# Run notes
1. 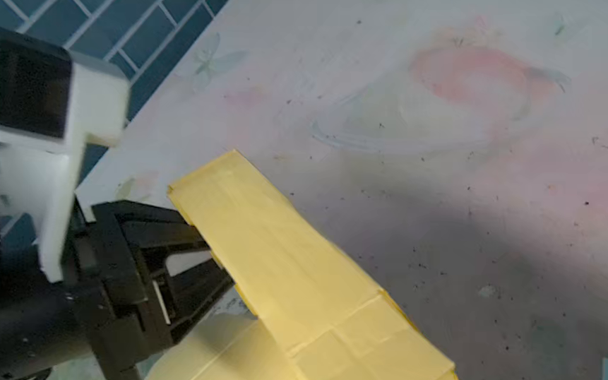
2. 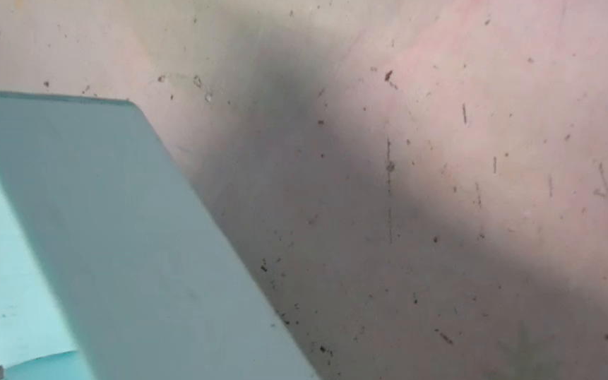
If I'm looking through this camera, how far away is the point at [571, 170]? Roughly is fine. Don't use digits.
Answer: Five inches
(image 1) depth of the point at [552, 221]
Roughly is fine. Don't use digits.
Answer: Fourteen inches
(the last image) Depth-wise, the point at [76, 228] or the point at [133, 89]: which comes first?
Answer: The point at [76, 228]
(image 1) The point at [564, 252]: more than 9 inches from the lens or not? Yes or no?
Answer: Yes
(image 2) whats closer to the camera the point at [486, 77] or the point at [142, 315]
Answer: The point at [142, 315]
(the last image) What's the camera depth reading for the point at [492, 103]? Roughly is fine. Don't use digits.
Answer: Five inches
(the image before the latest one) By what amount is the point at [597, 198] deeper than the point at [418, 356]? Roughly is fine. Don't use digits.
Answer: Eight inches
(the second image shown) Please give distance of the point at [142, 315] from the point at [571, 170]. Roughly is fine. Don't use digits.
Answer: Four inches
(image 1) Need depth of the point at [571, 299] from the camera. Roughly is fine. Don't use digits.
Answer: Twelve inches
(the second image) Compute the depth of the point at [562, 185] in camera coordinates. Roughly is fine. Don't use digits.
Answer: Five inches
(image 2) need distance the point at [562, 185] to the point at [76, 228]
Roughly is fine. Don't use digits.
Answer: Four inches
